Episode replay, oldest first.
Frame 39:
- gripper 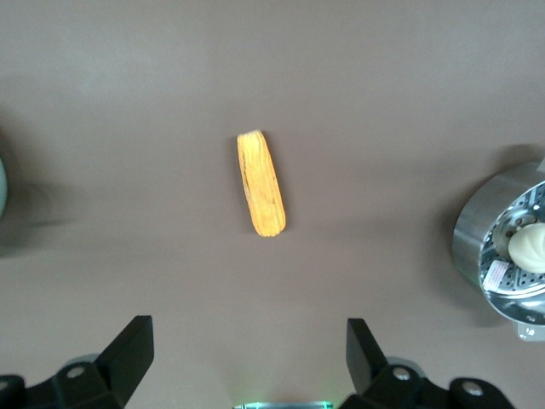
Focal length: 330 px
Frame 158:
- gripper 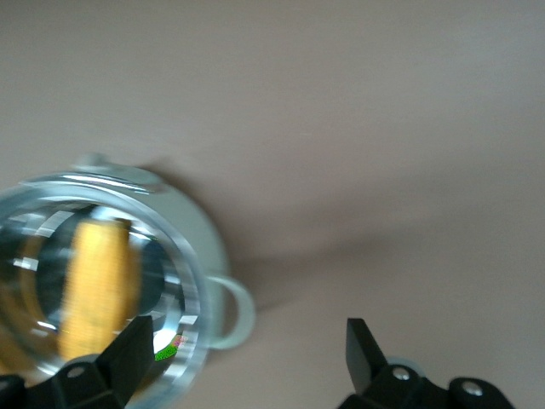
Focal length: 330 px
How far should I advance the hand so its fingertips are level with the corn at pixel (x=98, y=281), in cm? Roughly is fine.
Something like 16 centimeters.

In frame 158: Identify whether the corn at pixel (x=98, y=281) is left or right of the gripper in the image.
Confirmed: left.

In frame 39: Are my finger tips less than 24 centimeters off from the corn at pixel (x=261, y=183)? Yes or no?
no

